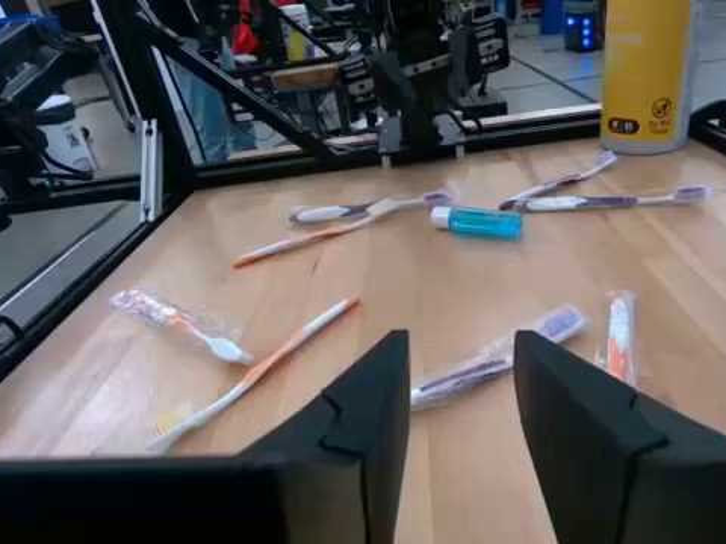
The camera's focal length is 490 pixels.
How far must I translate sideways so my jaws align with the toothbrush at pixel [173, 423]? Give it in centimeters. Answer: Probably 16.8 centimeters left.
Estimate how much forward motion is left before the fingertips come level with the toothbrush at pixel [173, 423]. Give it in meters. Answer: About 0.159 meters along the axis.
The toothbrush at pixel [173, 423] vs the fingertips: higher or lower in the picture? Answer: In the picture, the toothbrush at pixel [173, 423] appears lower than the fingertips.
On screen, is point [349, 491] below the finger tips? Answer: Yes.
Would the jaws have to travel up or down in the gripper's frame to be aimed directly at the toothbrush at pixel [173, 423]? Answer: You'd move down.
